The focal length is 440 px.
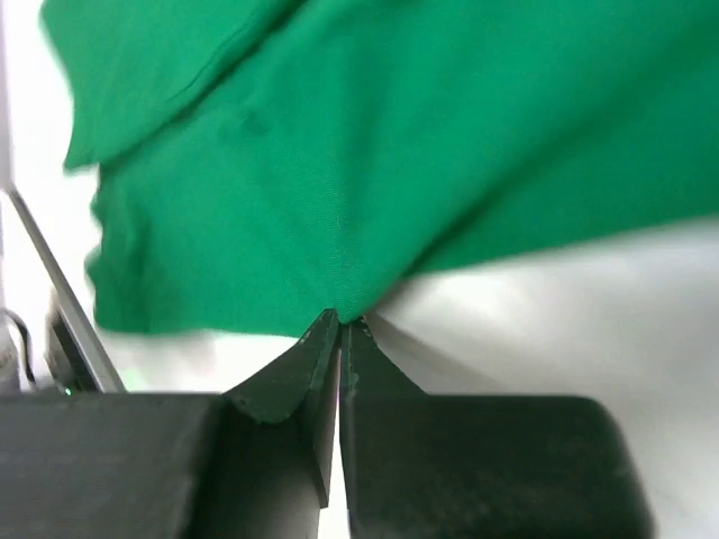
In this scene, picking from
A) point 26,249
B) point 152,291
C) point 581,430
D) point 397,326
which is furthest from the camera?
point 26,249

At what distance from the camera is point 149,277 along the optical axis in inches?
10.03

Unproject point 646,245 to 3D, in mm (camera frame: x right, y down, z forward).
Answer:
(59, -6, 90)

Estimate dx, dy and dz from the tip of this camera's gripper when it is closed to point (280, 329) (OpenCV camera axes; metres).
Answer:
(-0.026, 0.005, 0.029)

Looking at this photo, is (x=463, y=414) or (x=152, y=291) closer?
(x=463, y=414)

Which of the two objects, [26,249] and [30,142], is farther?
[26,249]

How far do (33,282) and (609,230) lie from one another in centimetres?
51.7

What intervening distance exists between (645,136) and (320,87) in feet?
0.31

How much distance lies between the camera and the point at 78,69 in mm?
273

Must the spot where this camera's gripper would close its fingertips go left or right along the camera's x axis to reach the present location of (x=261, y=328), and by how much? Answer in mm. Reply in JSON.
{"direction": "left", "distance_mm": 36}

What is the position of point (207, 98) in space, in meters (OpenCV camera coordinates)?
(-0.066, -0.076, 0.188)

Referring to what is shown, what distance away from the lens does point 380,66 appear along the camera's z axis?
12.6 centimetres

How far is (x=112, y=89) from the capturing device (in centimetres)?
24.7

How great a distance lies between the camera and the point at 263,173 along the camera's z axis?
0.17 meters

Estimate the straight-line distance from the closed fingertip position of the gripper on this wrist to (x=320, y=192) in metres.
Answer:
0.05

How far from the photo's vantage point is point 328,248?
15.3 cm

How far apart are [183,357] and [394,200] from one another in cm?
17.4

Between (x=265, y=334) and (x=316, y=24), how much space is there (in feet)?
0.39

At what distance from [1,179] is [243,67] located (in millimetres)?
444

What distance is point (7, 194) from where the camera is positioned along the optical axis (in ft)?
1.50

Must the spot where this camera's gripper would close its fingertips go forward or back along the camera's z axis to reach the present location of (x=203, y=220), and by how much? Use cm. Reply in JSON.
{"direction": "forward", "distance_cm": 5.8}

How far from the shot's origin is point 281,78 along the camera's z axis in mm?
151

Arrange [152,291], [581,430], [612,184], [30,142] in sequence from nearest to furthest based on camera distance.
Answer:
[581,430] < [612,184] < [152,291] < [30,142]

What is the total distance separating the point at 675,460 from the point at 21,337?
0.59 m

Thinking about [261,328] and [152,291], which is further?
[152,291]

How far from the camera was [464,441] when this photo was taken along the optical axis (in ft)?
0.11

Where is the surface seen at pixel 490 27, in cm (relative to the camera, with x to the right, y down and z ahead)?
(3.1, -5.9, 10.3)
